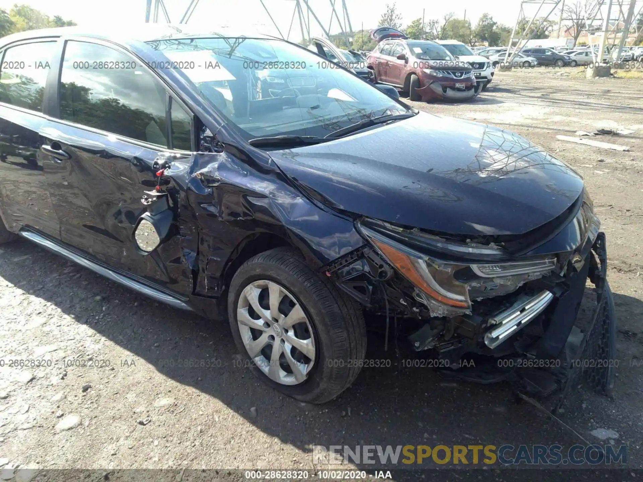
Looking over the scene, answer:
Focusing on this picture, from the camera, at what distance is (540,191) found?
2.26m

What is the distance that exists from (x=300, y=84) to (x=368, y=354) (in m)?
1.78

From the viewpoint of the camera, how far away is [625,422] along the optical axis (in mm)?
2295

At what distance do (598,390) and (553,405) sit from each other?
1.59 ft

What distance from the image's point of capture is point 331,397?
2340 mm

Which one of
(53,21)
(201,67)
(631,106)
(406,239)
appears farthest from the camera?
(53,21)

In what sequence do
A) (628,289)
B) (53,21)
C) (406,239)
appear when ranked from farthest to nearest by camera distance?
(53,21), (628,289), (406,239)

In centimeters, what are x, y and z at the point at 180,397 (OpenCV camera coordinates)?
(-75, 84, 256)

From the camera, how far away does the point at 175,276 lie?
271 centimetres

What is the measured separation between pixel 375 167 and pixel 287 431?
1348 millimetres

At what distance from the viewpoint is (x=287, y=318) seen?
2309 mm

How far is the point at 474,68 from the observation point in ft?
50.2

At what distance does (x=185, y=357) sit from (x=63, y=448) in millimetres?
774

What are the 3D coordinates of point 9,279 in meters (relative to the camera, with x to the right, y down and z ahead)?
(-2.48, 0.31, 3.79)

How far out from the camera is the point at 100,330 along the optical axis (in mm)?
3127

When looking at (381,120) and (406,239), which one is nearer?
(406,239)

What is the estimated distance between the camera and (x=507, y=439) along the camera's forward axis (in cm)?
224

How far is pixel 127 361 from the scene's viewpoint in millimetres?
2852

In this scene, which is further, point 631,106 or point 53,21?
point 53,21

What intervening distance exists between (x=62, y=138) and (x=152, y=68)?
0.90 metres

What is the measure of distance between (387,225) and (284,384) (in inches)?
40.9

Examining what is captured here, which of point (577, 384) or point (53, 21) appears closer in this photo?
point (577, 384)

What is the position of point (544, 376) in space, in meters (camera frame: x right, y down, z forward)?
(0.99, 0.60, 2.12)
